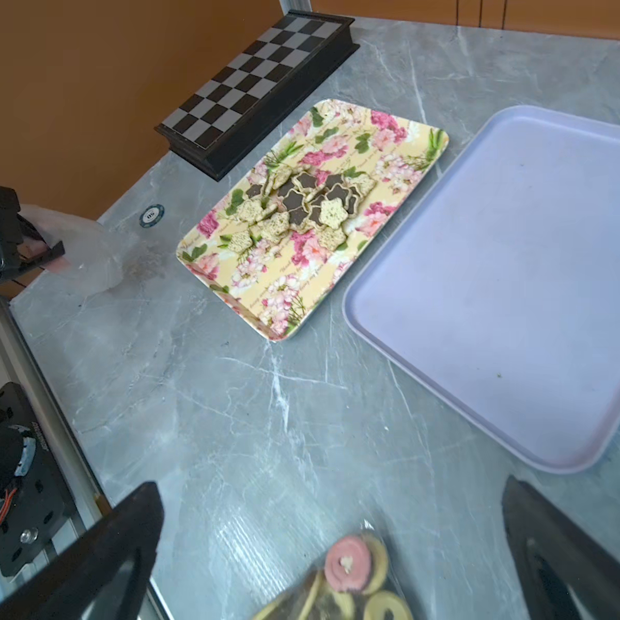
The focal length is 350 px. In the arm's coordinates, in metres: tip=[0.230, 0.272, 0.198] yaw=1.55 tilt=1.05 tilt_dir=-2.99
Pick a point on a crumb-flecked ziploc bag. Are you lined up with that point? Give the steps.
Crumb-flecked ziploc bag: pixel (349, 586)
Spot straight below the gripper: (408, 522)
Offset right in the picture ≈ -0.035 m
Offset up in the picture ≈ -0.032 m
Picture right, in the arm's axes = (cos(yaw), sin(yaw)) = (cos(1.55), sin(1.55)) = (0.021, 1.000)
Picture up, in the arm's axes = (-sin(yaw), cos(yaw)) = (-1.000, 0.021)
Move = offset right * picture right + offset up * picture up = -0.035 * (0.021, 1.000) + (-0.032) * (-1.000, 0.021) = (0.031, -0.036) m
Goal = tip + move = (0.230, 0.272) + (0.031, -0.036) = (0.261, 0.236) m
Length of the move = sqrt(0.031^2 + (-0.036)^2) = 0.048 m
Lined up (within 0.02 m)? 0.048 >= 0.02, so no
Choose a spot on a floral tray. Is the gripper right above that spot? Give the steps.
Floral tray: pixel (273, 269)
Spot straight below the gripper: (408, 522)
Offset right in the picture ≈ -0.123 m
Offset up in the picture ≈ 0.225 m
Picture right, in the arm's axes = (cos(yaw), sin(yaw)) = (cos(1.55), sin(1.55)) = (0.021, 1.000)
Picture up, in the arm's axes = (-sin(yaw), cos(yaw)) = (-1.000, 0.021)
Move = offset right * picture right + offset up * picture up = -0.123 * (0.021, 1.000) + 0.225 * (-1.000, 0.021) = (-0.228, -0.118) m
Goal = tip + move = (0.230, 0.272) + (-0.228, -0.118) = (0.002, 0.154) m
Length of the move = sqrt((-0.228)^2 + (-0.118)^2) = 0.257 m
Lined up (within 0.02 m)? 0.257 >= 0.02, so no
